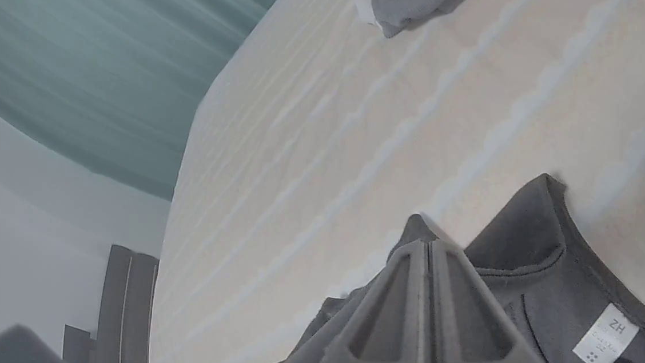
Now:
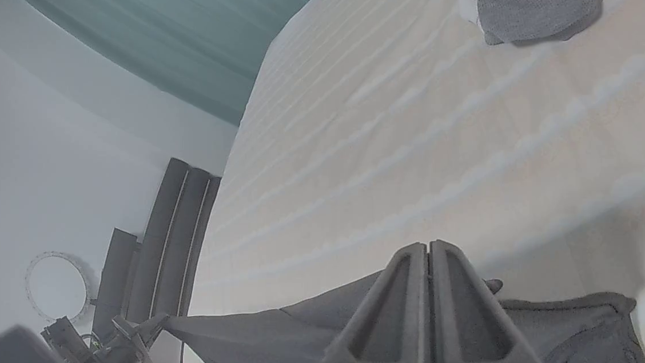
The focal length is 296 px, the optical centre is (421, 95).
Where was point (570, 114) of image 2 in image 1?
[462, 65]
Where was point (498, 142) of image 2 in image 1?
[403, 112]
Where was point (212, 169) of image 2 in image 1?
[152, 251]
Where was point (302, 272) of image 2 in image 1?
[243, 308]
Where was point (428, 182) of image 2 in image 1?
[346, 171]
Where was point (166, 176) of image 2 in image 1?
[109, 265]
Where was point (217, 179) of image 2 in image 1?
[157, 259]
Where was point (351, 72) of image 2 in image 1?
[271, 103]
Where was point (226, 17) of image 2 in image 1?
[151, 86]
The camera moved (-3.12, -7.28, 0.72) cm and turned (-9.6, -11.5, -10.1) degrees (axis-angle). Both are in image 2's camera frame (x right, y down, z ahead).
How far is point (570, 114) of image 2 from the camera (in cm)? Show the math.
Match in image 1: (462, 65)
Lens distortion: too large to triangulate
Depth ≈ 23.4 cm
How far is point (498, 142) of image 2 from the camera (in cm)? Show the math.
Match in image 1: (403, 112)
Lens distortion: small
Corrected for the turn = (403, 112) rotated by (9.6, 11.5, 10.1) degrees = (464, 64)
Disparity in y = 64 − 142 = -78 px
Pixels from centre = 64 − 95 = -31 px
Depth = (focal length × move down − pixels from centre × move ahead) / disparity = (296 × (-7.28) − (-31) × 0.72) / (-78) = (-2154.88 − (-22.32)) / (-78) = -2132.56 / (-78) = 27.3 cm
